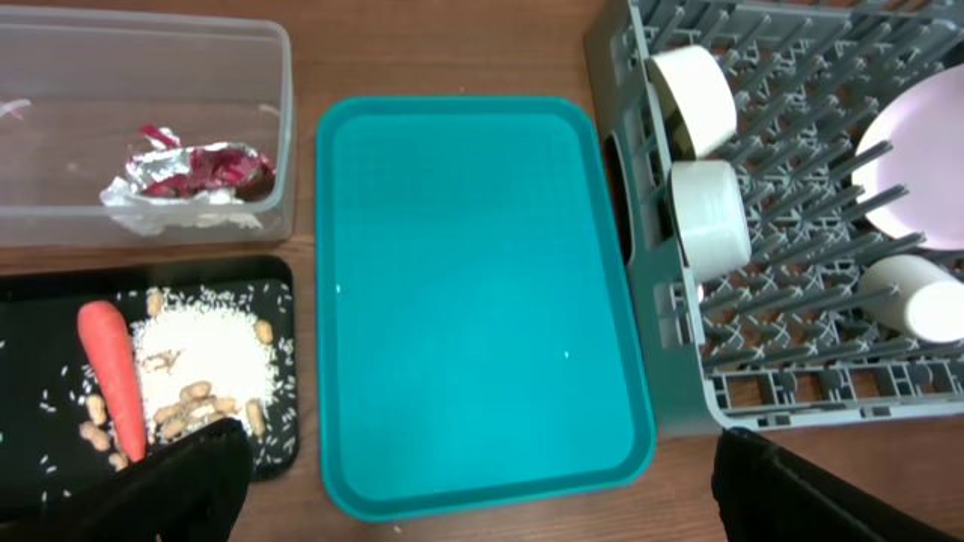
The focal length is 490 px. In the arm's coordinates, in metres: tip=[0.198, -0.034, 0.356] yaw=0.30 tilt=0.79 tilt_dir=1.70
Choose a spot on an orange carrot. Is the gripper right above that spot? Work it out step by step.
Orange carrot: at (101, 325)
Spot straight below the gripper: (411, 437)
Gap right in the picture ≈ -0.259 m
Gap up in the picture ≈ 0.084 m
Picture right, in the arm's axes = (cos(yaw), sin(yaw)) = (cos(0.30), sin(0.30)) = (0.955, 0.296)
Picture up, in the arm's axes = (-sin(yaw), cos(yaw)) = (-0.296, 0.955)
Move = gap right · picture right + gap up · picture up = -0.259 · (0.955, 0.296) + 0.084 · (-0.296, 0.955) = (-0.272, 0.004) m
New position = tip + move = (0.198, -0.034) + (-0.272, 0.004) = (-0.074, -0.030) m
Length of the move = √((-0.272)² + 0.004²) = 0.272 m
Lined up (within 0.02 m)? 0.272 ≥ 0.02, so no
